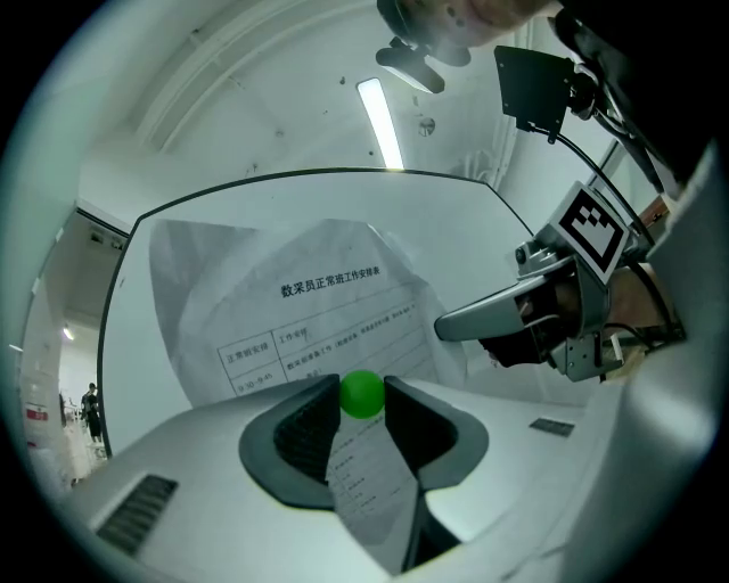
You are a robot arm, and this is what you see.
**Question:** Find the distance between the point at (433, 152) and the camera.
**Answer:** Approximately 84.0 in.

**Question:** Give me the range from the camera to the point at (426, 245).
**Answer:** Approximately 13.0 in.

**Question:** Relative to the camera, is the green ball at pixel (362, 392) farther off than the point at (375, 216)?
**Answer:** No.

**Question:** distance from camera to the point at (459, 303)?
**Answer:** Approximately 11.0 in.

